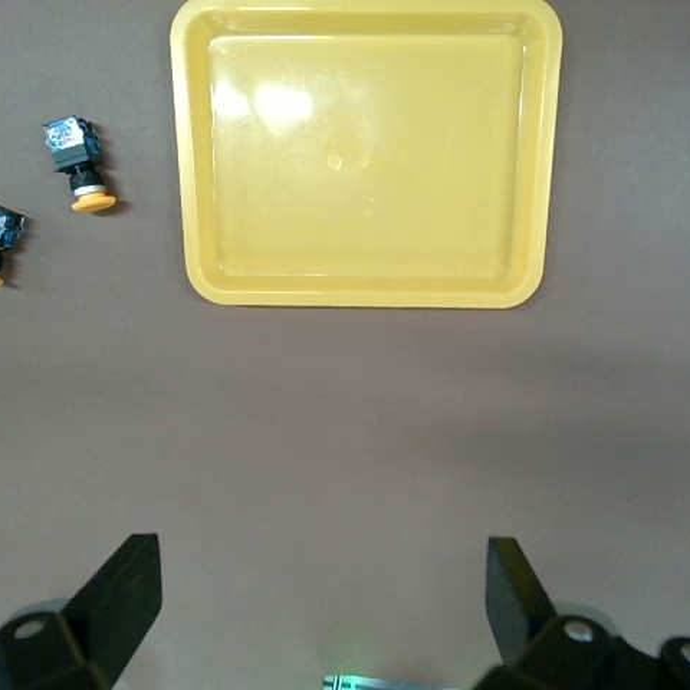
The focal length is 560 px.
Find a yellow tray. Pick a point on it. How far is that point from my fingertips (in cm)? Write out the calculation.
Where the fingertips would meet: pixel (329, 549), depth ≈ 16.4 cm
Yellow tray: pixel (367, 140), depth ≈ 51.6 cm
Ahead = object depth − fingertip depth = 51.6 − 16.4 = 35.2 cm
Right of the fingertips ≈ 1.2 cm
Down from the fingertips ≈ -25.2 cm
Straight-line distance = √(ahead² + right² + down²) = √(35.2² + 1.2² + (-25.2)²) = 43.3 cm
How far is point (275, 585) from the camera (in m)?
0.641
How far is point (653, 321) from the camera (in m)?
0.550
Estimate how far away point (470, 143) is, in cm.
51.5
